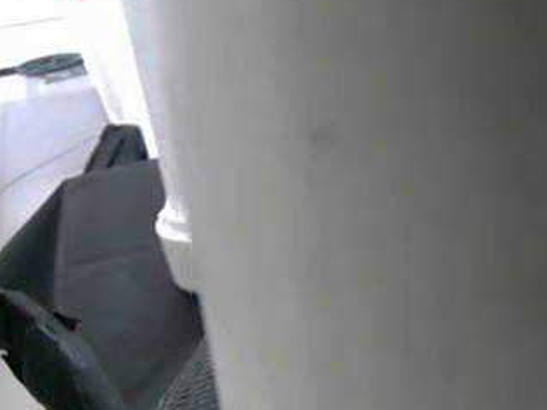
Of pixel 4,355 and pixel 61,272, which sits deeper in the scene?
Pixel 61,272.
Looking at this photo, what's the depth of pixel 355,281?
0.049 m.
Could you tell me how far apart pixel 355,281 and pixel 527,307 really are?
0.012 m.
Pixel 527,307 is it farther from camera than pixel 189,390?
No.
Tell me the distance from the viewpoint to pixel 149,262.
0.462 m.
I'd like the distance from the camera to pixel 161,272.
0.450 m.
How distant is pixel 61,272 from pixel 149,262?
0.056 m.
